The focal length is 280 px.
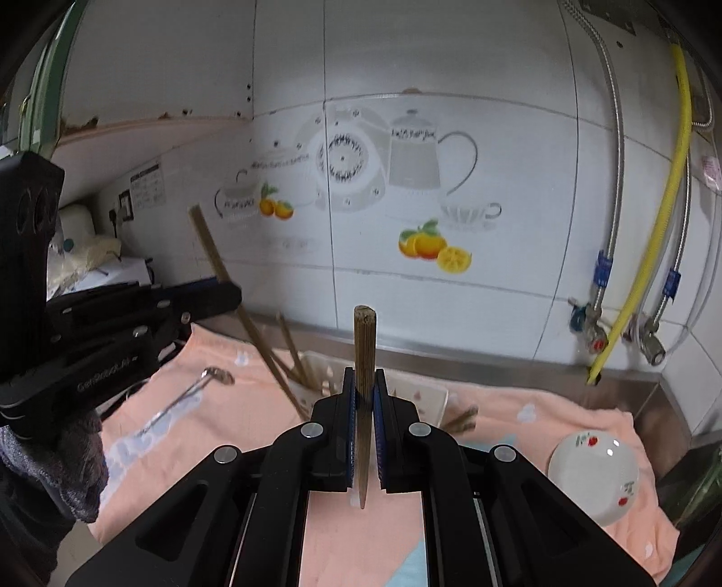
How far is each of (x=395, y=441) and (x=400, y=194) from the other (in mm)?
319

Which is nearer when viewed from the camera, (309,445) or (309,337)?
(309,445)

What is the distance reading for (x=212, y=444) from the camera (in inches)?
14.57

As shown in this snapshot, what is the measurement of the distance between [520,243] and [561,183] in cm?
9.9

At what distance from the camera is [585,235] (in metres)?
0.264

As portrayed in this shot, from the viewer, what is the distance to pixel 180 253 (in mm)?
526

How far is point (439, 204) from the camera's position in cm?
32.1

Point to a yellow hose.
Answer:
(653, 244)

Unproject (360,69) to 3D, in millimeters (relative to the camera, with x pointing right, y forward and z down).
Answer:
(1, 258, -302)

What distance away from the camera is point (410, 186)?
32.2cm

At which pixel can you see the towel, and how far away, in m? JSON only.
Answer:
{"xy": [519, 424], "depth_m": 0.385}

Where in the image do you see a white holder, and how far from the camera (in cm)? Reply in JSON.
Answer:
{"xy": [432, 400], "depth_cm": 31.8}

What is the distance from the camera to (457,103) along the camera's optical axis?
0.249 meters

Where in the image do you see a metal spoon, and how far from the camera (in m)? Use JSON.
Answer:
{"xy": [217, 374], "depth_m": 0.486}

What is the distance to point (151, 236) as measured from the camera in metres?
0.537

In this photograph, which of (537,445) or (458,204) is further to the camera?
(537,445)

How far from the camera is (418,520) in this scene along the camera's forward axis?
0.909 feet

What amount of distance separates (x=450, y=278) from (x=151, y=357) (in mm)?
350

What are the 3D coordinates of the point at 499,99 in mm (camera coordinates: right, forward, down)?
(163, 227, -245)

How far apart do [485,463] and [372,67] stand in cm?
39.4

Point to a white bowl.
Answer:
[593, 475]

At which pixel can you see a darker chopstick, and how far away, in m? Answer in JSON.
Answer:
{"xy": [364, 344], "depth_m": 0.094}
